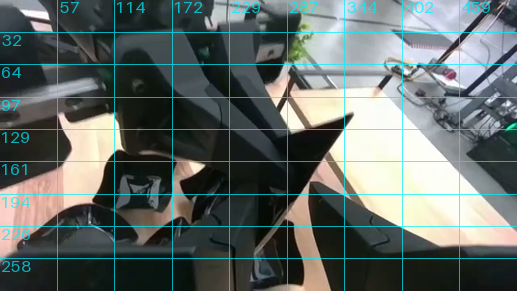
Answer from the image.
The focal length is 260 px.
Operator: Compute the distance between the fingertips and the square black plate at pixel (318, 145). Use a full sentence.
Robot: From the fingertips, the distance to the square black plate at pixel (318, 145) comes to 0.026 m.
